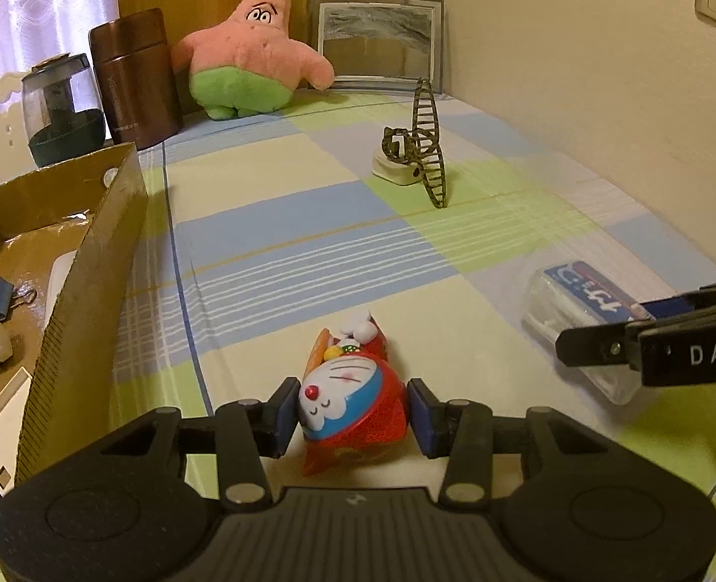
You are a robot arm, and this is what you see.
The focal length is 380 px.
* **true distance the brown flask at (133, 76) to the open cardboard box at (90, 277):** 36 cm.
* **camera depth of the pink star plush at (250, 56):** 40 cm.
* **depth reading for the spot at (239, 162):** 37 cm.
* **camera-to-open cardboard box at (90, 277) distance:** 17 cm.
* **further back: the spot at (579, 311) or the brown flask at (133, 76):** The brown flask at (133, 76).
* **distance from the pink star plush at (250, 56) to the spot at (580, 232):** 43 cm.
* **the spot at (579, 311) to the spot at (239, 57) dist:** 47 cm.
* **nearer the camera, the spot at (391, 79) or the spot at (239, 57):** The spot at (239, 57).
